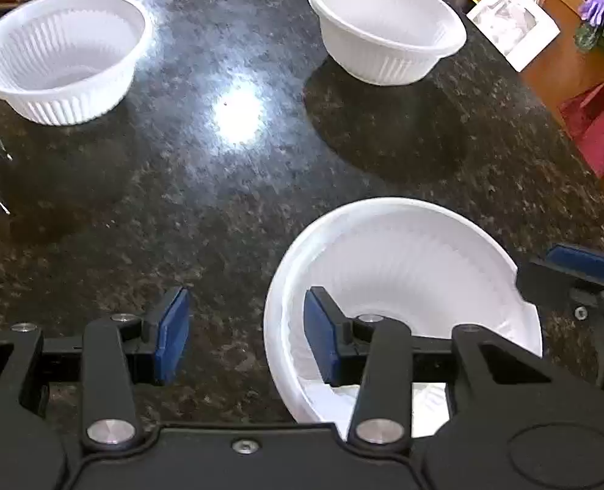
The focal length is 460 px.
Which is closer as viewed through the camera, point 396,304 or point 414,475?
point 414,475

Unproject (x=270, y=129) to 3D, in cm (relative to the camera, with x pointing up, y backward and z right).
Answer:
(8.1, -31.5, -2.2)

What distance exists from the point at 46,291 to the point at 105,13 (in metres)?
0.21

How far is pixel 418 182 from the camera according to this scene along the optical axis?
31.2 centimetres

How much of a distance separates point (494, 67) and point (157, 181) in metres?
0.36

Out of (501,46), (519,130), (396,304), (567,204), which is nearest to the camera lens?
(396,304)

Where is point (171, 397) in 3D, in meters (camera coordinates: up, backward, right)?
(-0.076, -0.210, -0.062)

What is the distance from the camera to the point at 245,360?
227 millimetres

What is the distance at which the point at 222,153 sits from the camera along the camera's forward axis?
0.29 m

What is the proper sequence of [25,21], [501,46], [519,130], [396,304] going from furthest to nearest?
[501,46], [519,130], [25,21], [396,304]

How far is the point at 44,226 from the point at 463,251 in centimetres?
23.2

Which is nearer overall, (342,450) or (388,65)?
(342,450)

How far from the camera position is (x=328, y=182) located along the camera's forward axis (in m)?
0.30

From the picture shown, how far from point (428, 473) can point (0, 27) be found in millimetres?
354

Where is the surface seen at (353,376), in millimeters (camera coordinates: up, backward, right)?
(-30, -102, 12)

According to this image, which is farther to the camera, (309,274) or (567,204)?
(567,204)

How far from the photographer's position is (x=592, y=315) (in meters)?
0.14

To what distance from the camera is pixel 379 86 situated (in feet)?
1.19

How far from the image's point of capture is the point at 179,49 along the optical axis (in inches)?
13.67

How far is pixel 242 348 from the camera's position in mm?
230

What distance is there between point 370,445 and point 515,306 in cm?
15.2

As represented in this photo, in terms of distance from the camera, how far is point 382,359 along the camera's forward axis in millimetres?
86

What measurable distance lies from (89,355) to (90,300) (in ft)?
0.54
